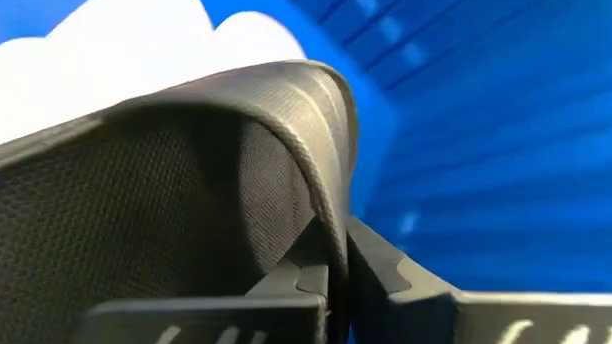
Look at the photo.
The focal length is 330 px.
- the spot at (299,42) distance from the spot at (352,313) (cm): 28.9
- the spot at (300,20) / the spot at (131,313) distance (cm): 34.1
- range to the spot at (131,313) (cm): 3.5
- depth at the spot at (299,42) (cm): 32.1
